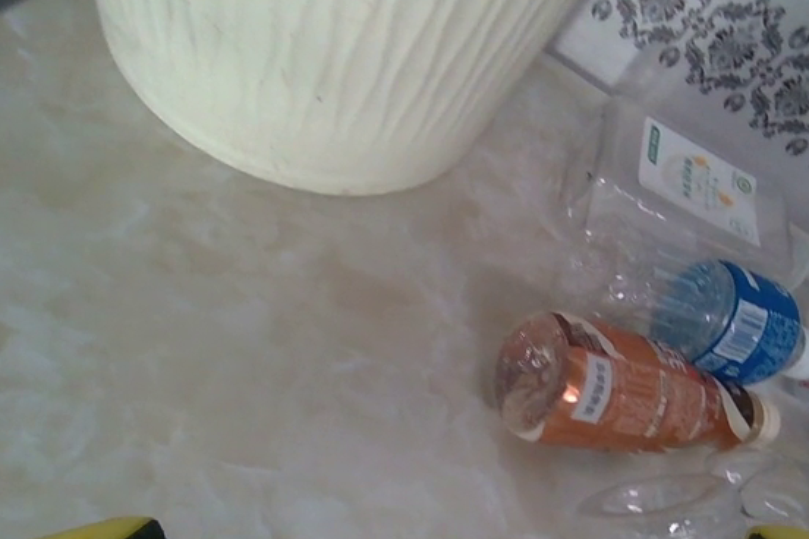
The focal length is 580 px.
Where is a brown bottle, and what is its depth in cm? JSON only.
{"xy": [582, 383], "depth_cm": 23.2}
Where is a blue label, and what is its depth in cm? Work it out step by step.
Location: (755, 346)
Edge pixels: (737, 381), (766, 279)
Size in pixels = √((766 − 737)² + (381 − 279)²) = 106 px
Physical size ≈ 5.7 cm
Distance = focal length × physical size ÷ size in pixels = 580 × 5.7 ÷ 106 = 31.2 cm
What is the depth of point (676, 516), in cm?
26.5
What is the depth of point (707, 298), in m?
0.303
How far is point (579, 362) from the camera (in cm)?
23.3
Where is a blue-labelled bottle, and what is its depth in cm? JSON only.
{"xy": [723, 314], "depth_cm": 29.3}
